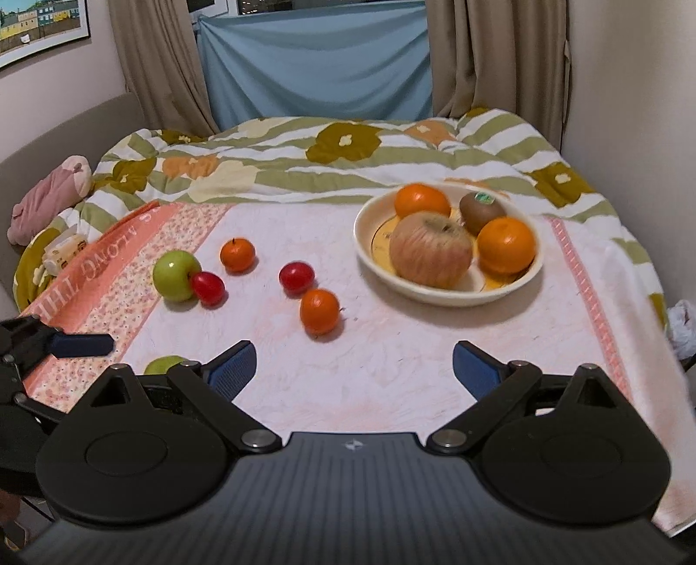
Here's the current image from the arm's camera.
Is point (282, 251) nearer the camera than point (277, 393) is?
Nope
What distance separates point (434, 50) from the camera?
About 108.3 centimetres
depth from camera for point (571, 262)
About 30.7 centimetres
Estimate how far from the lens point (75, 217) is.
About 76.9 centimetres
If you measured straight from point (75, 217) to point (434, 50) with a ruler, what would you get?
About 148.4 centimetres
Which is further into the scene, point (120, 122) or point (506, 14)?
Point (120, 122)
